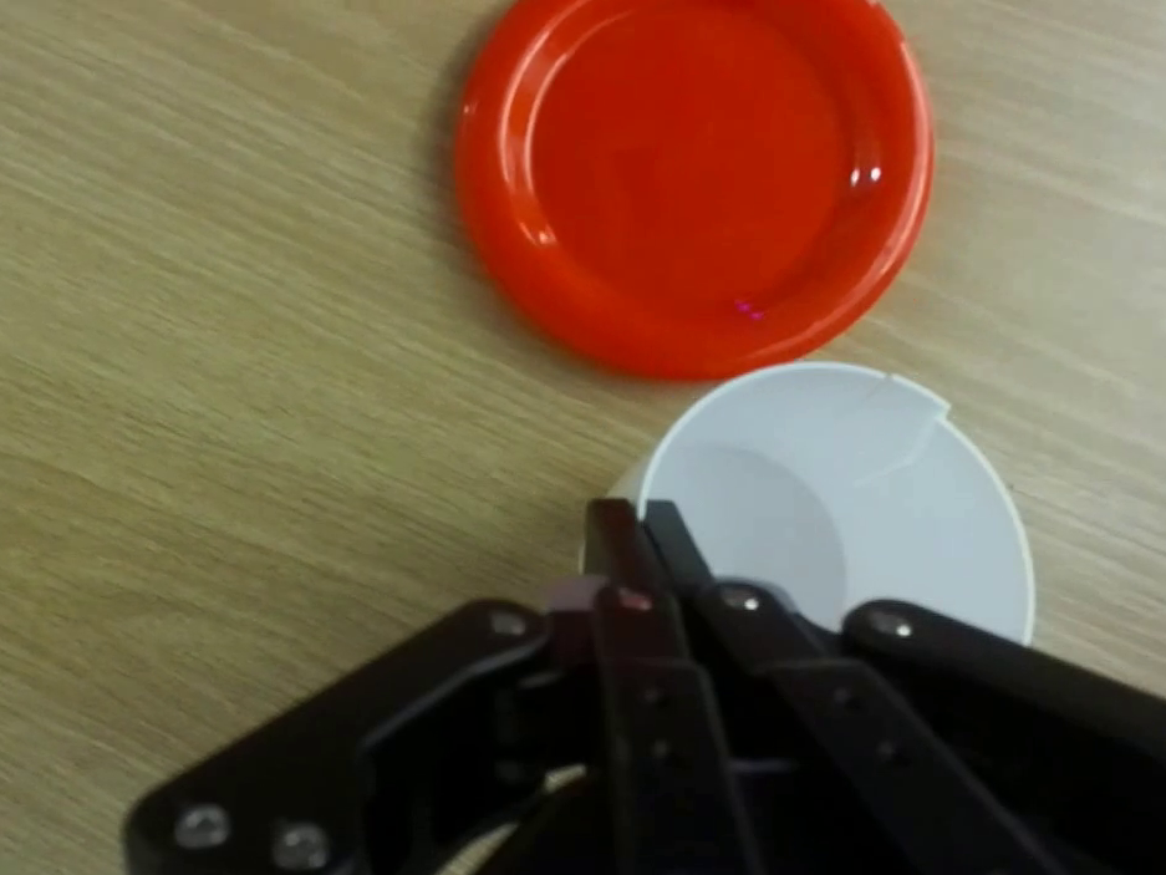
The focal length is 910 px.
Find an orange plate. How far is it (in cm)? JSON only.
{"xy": [693, 157], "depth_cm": 26.7}
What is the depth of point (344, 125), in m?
0.277
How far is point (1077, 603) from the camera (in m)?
0.255
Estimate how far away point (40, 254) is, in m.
0.277
